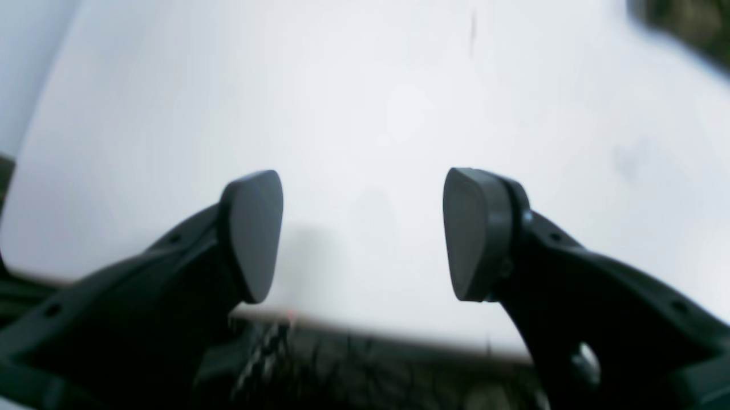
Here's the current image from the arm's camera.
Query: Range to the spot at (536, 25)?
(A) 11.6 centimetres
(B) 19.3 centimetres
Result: B
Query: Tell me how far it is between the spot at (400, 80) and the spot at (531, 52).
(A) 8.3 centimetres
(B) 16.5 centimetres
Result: A
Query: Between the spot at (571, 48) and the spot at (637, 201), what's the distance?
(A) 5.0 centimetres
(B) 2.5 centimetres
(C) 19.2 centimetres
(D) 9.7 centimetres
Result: D
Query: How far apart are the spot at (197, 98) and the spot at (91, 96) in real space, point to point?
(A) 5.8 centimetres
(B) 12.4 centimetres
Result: B
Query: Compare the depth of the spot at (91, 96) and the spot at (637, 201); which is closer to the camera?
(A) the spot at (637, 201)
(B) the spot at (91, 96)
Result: A
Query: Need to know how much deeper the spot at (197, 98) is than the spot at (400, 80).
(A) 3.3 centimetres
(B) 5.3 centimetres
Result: B
